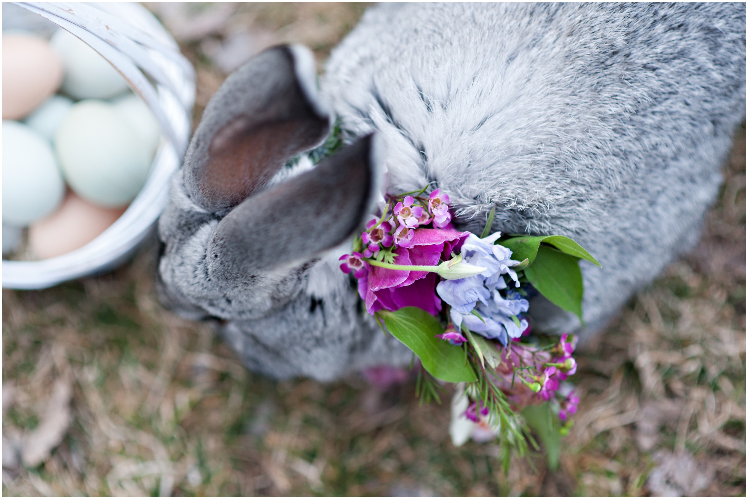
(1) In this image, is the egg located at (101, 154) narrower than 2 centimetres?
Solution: No
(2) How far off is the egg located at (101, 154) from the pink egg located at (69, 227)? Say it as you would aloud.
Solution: Four centimetres
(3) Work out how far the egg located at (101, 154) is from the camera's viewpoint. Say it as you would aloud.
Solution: Thirty centimetres
